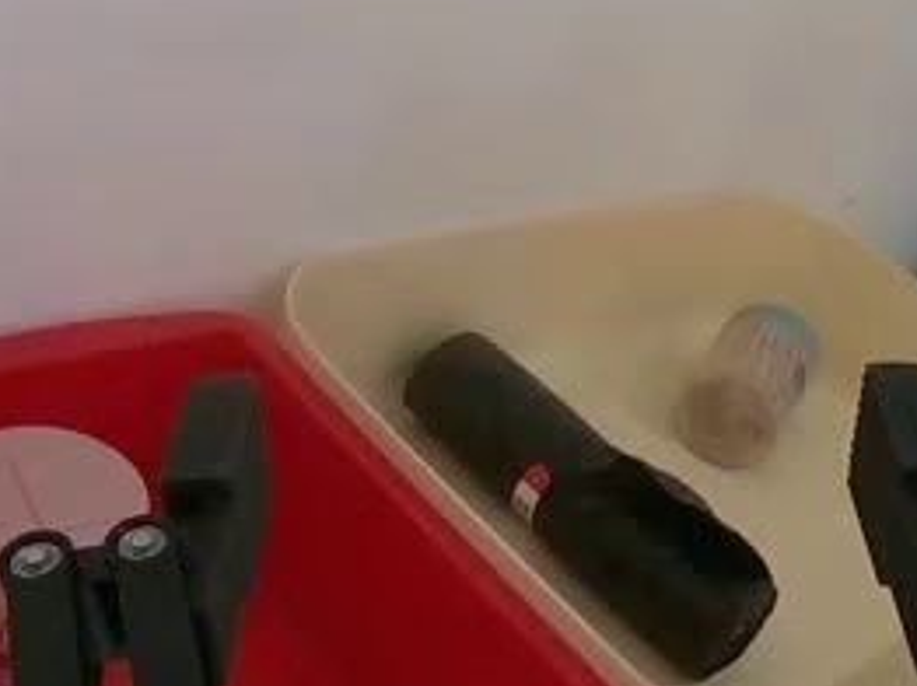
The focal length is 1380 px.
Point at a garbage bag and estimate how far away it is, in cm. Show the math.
Position in the image: (614, 519)
Edge pixels: (430, 347), (748, 642)
Apparent size = √((748 - 430)² + (642 - 347)²) = 434 px
Real size ≈ 17.5 cm
Depth = focal length × real size / apparent size = 1380 × 17.5 / 434 = 55.6 cm
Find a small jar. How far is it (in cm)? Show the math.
Position in the image: (754, 376)
Edge pixels: (703, 459), (793, 309)
Apparent size = √((793 - 703)² + (459 - 309)²) = 175 px
Real size ≈ 9.0 cm
Depth = focal length × real size / apparent size = 1380 × 9.0 / 175 = 71.0 cm
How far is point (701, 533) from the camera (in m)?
0.536
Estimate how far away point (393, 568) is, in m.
0.418
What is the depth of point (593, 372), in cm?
69.2
